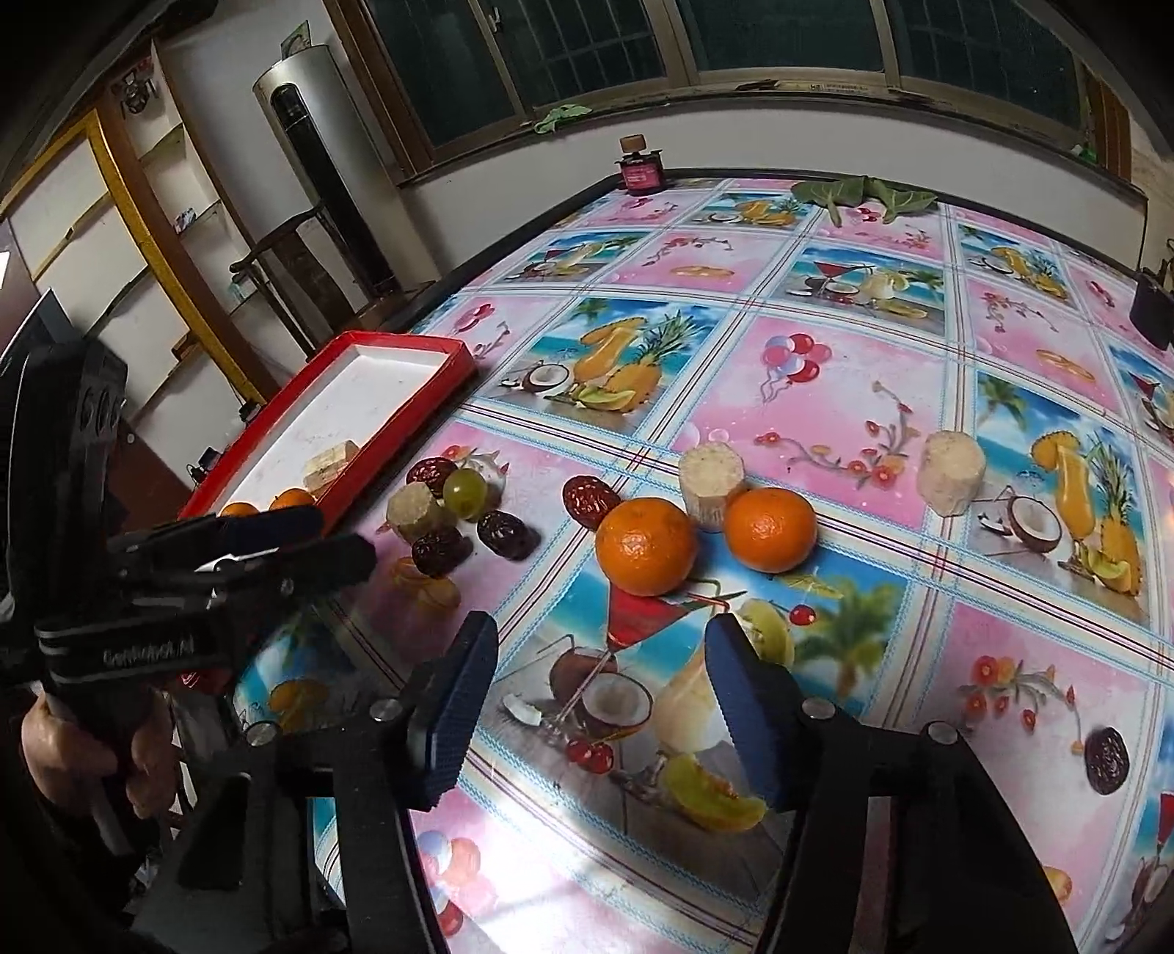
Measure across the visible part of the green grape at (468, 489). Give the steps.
Physical size ≈ 2.3 cm
Endpoints: (452, 512), (480, 474)
Size in the image = √((480 − 452)² + (512 − 474)²) = 47 px
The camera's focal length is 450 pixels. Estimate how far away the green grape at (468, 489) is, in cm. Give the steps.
Distance = focal length × physical size / size in the image = 450 × 2.3 / 47 = 22.0 cm
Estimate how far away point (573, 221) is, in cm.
50.5
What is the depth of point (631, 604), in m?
0.173
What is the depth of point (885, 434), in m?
0.183
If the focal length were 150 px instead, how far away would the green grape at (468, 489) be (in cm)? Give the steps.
Distance = focal length × physical size / size in the image = 150 × 2.3 / 47 = 7.3 cm
